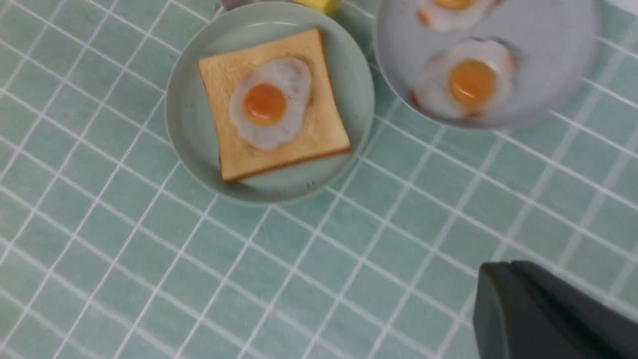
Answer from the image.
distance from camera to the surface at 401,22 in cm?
Roughly 41.5 centimeters
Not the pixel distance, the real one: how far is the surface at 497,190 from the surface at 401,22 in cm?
Roughly 17.5 centimeters
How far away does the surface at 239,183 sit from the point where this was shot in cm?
Roughly 41.5 centimeters
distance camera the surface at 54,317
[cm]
Roughly 41.9 centimeters
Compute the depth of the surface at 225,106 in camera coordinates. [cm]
Roughly 40.6 centimeters
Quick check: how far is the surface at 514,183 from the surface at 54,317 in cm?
Roughly 43.4 centimeters
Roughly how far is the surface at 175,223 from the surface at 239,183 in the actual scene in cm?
Roughly 7.0 centimeters
